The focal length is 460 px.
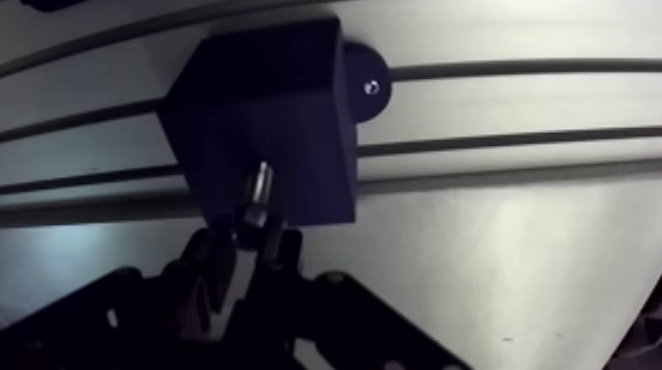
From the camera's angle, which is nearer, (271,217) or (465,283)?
(271,217)

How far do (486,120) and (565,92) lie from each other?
52 mm

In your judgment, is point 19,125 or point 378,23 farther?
point 19,125

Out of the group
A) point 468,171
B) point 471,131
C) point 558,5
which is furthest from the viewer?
point 468,171

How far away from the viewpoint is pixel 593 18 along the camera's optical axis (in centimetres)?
20.8

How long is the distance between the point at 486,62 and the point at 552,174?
0.092m

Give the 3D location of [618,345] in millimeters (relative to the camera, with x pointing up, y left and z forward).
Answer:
(-173, -310, 403)

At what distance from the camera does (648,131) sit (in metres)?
0.254

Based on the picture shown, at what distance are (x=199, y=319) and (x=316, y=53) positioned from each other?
0.394ft

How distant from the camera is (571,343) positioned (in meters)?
0.395

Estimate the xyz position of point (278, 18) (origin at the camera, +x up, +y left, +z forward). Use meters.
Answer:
(0.085, 0.027, 0.224)

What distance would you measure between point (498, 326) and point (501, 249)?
0.104 m

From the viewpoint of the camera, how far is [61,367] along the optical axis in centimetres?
10.0

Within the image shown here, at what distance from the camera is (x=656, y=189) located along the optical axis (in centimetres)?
26.6

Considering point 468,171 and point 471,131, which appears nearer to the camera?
point 471,131

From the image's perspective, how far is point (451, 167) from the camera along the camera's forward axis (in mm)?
282

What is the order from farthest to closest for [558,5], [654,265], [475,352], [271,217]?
[475,352] → [654,265] → [558,5] → [271,217]

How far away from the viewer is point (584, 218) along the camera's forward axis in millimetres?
291

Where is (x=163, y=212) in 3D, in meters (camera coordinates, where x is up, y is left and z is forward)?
(-0.019, 0.118, 0.309)

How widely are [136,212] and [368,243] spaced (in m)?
0.169

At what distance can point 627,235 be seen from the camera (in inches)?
11.74

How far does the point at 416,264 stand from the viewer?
0.332 metres

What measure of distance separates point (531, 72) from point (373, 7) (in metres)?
0.097
